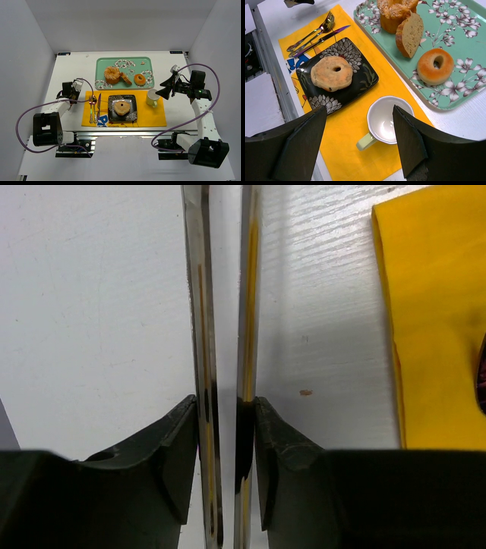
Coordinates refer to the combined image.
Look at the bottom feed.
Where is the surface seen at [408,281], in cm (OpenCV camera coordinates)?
(7.1, -3.7, 12.2)

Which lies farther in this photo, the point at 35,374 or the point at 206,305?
the point at 35,374

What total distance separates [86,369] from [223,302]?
0.114m

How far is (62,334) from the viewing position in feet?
0.678

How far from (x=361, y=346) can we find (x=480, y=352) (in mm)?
46

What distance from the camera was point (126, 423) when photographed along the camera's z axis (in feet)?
0.685

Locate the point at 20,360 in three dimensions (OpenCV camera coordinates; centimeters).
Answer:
(-16.7, -0.7, 22.7)

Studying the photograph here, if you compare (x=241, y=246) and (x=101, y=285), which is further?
(x=101, y=285)

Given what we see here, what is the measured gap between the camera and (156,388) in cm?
19.3

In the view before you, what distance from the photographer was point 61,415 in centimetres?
22.8

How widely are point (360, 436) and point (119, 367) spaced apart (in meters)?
0.154

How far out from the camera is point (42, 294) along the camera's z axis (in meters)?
0.204

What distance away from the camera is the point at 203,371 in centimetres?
17.1

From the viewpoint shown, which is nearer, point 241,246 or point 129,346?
point 241,246

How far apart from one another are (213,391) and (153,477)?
3.89 inches

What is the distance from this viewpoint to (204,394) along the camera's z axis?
173 millimetres

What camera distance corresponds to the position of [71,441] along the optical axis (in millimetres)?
232
